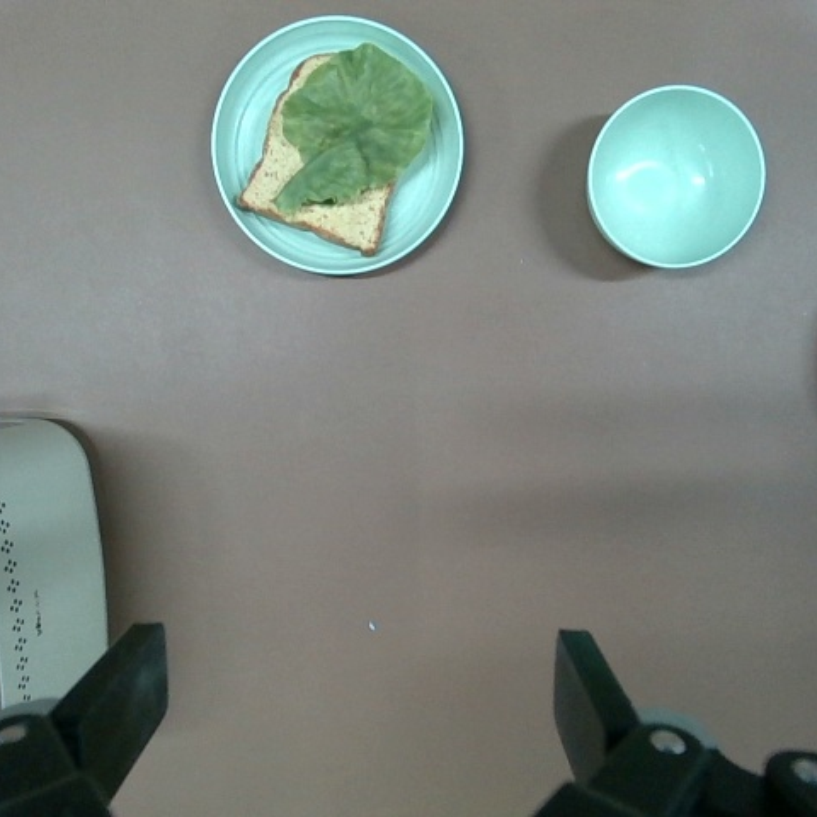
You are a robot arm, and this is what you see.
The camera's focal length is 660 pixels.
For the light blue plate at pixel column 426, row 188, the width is 8 inches.
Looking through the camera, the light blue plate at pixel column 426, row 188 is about 21 inches away.
